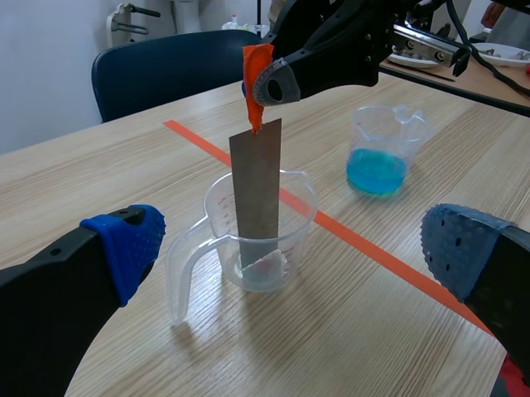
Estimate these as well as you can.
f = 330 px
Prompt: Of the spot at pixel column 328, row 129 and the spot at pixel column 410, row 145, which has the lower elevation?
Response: the spot at pixel column 328, row 129

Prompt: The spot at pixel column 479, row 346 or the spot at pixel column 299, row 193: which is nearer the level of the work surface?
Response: the spot at pixel column 479, row 346

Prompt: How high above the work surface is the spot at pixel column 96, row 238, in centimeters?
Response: 19.7 centimeters

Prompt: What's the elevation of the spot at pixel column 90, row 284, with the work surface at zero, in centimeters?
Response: 18.9 centimeters

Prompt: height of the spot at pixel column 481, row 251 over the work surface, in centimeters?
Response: 20.0 centimeters

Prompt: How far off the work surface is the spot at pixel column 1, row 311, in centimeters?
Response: 20.3 centimeters

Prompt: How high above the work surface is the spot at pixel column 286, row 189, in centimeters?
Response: 7.3 centimeters

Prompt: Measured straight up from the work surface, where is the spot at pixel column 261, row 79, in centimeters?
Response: 18.9 centimeters

